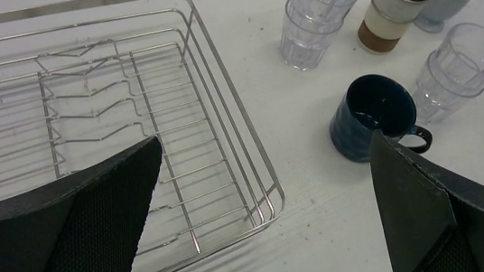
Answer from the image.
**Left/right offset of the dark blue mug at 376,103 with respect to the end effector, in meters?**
0.133 meters right, approximately.

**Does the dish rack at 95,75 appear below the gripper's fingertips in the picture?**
No.

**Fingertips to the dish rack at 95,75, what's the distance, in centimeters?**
Around 40.7 centimeters to the dish rack at 95,75.

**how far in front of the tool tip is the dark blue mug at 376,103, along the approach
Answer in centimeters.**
Around 23.3 centimeters forward.

